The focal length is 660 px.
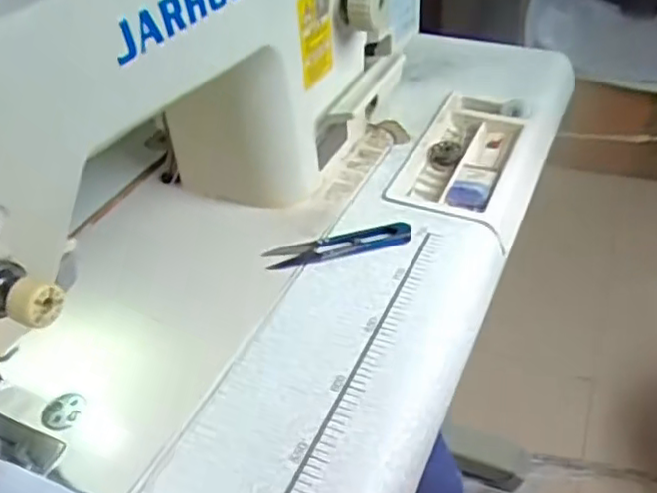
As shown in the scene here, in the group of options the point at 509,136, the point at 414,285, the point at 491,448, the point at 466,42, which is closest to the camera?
the point at 414,285

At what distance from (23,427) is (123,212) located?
205 millimetres

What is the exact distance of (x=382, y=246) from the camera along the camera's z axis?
46.9cm

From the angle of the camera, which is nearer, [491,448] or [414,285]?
[414,285]

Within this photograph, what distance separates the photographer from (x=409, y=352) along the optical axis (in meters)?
0.404

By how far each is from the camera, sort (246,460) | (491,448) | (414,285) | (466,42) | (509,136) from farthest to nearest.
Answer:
(491,448) → (466,42) → (509,136) → (414,285) → (246,460)

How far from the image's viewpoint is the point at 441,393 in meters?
0.399

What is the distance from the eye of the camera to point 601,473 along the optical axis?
1142mm

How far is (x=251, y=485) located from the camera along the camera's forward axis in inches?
13.21

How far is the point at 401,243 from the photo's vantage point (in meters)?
0.471

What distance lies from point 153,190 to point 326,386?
9.49 inches

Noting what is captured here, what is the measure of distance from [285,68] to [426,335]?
0.648 ft

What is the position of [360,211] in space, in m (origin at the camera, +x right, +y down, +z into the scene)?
(0.024, -0.027, 0.506)

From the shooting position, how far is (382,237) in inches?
18.69

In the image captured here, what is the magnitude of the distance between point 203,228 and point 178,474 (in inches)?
8.61

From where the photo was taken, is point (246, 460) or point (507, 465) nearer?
point (246, 460)

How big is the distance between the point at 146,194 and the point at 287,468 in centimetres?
27.5

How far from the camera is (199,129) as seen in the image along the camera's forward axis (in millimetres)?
479

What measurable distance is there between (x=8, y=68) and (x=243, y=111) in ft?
0.952

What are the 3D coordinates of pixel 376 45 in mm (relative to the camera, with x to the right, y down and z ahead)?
(39, -166, 546)

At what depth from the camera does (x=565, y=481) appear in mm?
1129

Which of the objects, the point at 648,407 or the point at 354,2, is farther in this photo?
the point at 648,407

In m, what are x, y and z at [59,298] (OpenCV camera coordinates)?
(-0.110, 0.021, 0.269)
